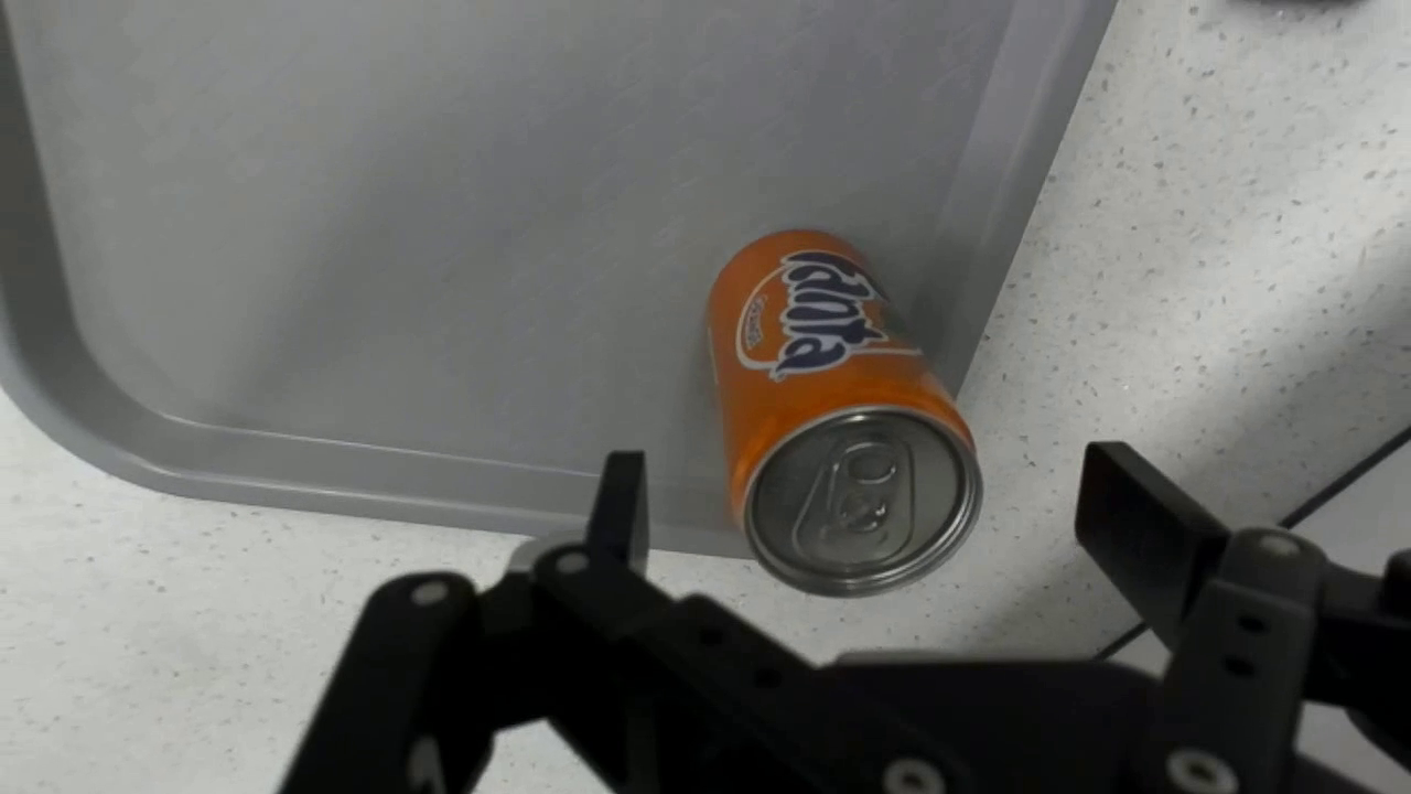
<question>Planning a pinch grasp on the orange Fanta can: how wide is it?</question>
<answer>roughly 0.054 metres</answer>
